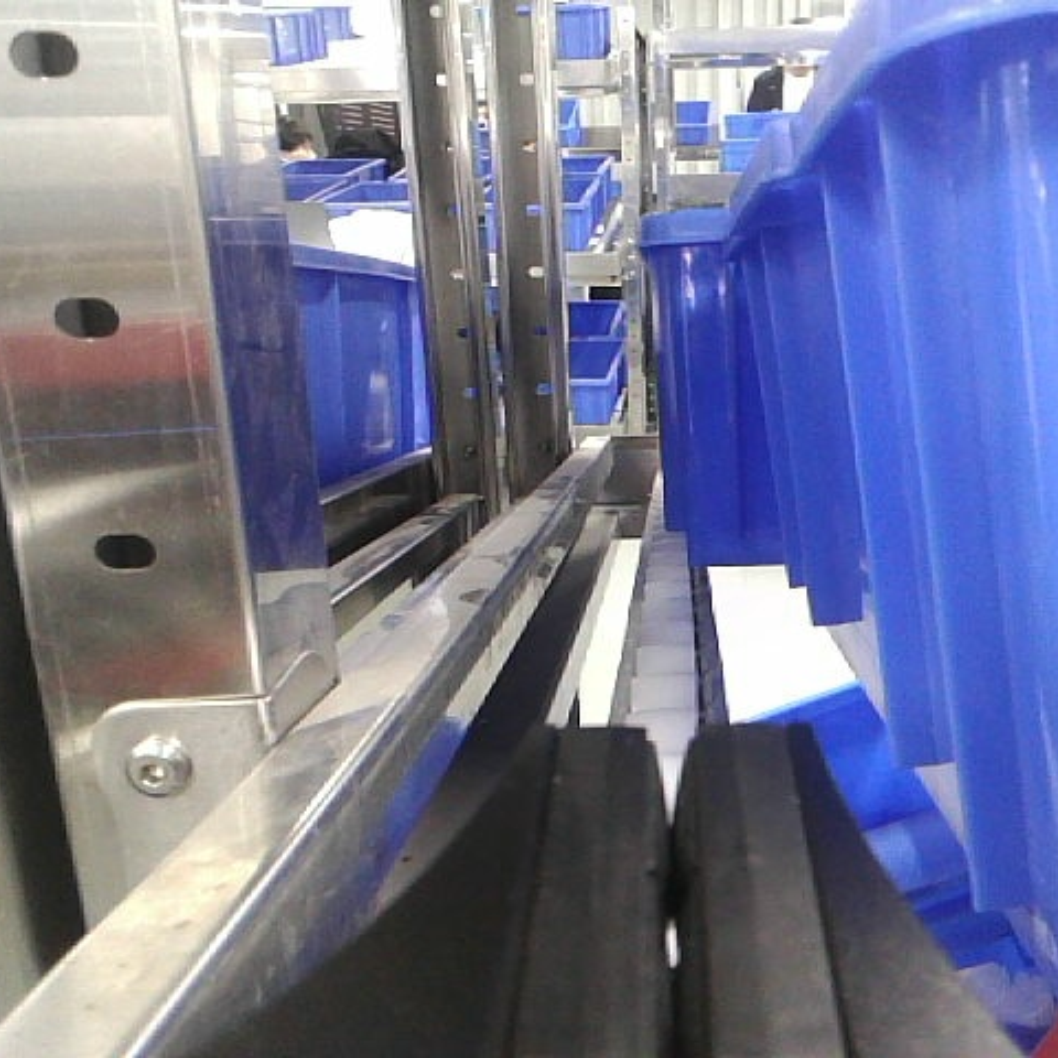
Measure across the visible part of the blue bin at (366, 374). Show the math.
Actual span ≈ 15.8 cm
Opposite edges: (353, 256), (377, 464)
Apparent span = sqrt((377 - 353)^2 + (464 - 256)^2) = 209 px
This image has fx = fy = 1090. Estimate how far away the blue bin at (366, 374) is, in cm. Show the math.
Depth = focal length * actual span / apparent span = 1090 * 15.8 / 209 = 82.4 cm
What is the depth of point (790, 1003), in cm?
7.1
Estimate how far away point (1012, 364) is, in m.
0.163
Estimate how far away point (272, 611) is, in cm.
25.5
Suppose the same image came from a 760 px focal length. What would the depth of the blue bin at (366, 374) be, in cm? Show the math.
Depth = focal length * actual span / apparent span = 760 * 15.8 / 209 = 57.5 cm
